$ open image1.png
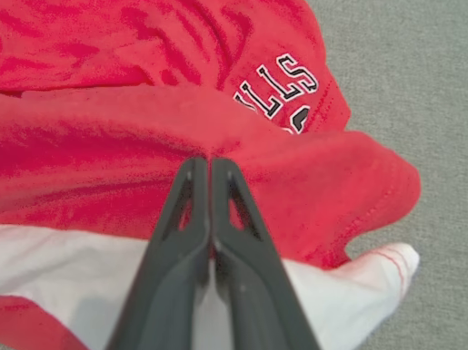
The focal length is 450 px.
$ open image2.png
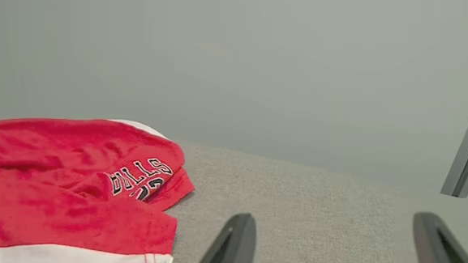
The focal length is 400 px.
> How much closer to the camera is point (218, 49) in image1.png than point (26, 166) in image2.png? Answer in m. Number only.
0.142
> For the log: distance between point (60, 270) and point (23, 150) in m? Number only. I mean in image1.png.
0.047
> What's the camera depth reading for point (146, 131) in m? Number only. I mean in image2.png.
0.446
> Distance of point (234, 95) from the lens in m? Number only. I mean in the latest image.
0.758
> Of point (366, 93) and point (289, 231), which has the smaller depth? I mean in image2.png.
point (289, 231)
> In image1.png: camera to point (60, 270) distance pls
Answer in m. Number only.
0.150
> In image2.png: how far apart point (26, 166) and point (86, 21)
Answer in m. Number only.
0.449
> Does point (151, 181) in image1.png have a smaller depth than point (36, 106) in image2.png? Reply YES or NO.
YES
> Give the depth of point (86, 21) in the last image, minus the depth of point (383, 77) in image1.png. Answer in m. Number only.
0.510
